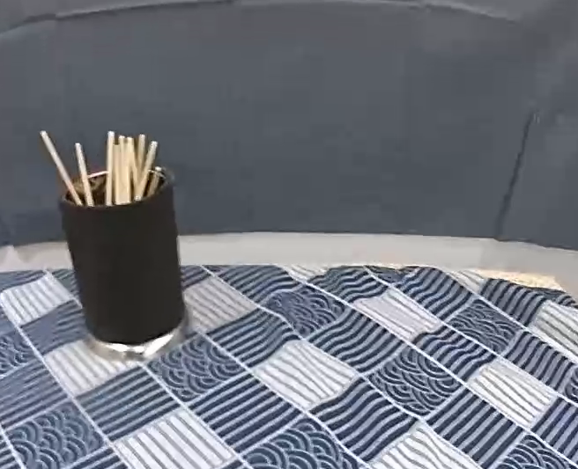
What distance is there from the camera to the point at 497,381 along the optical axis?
0.495 meters

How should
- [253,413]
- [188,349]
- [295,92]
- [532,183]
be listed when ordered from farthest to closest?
1. [532,183]
2. [295,92]
3. [188,349]
4. [253,413]

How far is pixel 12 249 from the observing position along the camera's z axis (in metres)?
0.707

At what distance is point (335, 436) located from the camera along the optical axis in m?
0.428

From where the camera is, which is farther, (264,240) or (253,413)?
(264,240)

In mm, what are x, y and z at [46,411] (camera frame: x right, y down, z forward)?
(-219, 156, 436)

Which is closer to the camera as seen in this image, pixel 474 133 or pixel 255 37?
pixel 255 37

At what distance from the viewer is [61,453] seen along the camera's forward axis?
1.290 feet

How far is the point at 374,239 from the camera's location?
73.0cm

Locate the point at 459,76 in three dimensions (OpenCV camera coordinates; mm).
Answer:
(213, -201, 631)

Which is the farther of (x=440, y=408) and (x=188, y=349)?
(x=188, y=349)

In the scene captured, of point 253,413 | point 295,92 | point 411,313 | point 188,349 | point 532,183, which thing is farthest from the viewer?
point 532,183

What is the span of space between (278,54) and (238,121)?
0.098 m

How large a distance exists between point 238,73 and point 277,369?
342 millimetres

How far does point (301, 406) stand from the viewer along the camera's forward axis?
1.492 ft

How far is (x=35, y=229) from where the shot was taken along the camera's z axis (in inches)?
27.42

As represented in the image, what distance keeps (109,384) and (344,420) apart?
8.64 inches

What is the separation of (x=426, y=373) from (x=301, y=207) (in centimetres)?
28.7

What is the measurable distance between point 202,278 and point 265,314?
10.3 centimetres

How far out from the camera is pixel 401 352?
530mm

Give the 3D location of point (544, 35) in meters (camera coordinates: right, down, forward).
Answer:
(0.328, -0.267, 0.605)

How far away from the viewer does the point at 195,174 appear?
67.7cm

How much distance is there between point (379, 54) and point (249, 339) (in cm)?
36.4
